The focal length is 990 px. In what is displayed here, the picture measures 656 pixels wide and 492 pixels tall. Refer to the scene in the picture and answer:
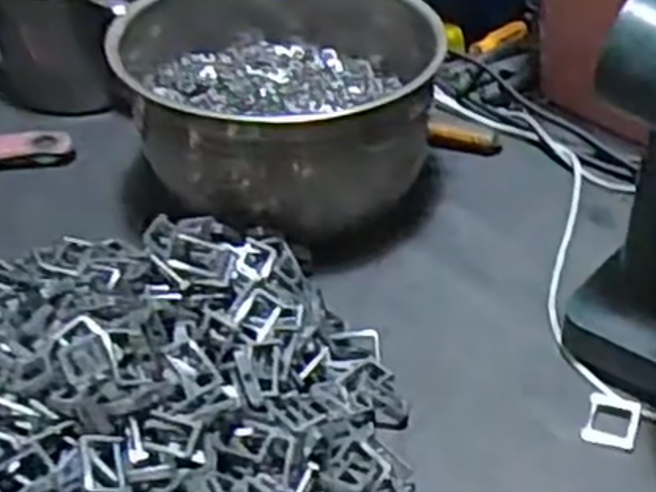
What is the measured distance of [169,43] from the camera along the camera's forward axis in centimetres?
58.2

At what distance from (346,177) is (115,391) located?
0.179 metres

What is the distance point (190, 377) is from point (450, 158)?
0.237 meters

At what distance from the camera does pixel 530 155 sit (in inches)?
23.06

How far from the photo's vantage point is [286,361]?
435mm

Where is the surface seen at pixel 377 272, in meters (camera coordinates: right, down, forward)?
(0.027, 0.014, 0.521)

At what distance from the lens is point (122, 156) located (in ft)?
2.011

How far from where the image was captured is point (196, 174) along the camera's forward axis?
52.8cm

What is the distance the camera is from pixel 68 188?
0.599 metres

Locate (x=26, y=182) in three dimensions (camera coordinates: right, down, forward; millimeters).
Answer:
(-166, -34, 610)

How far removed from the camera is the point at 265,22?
0.613m

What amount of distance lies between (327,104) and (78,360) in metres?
0.183

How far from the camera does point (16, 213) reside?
1.939ft

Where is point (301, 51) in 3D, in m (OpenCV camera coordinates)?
(-0.011, -0.109, 0.582)

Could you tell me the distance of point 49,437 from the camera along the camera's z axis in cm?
39.6

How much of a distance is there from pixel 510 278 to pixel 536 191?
0.073 metres

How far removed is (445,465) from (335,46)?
0.971 ft
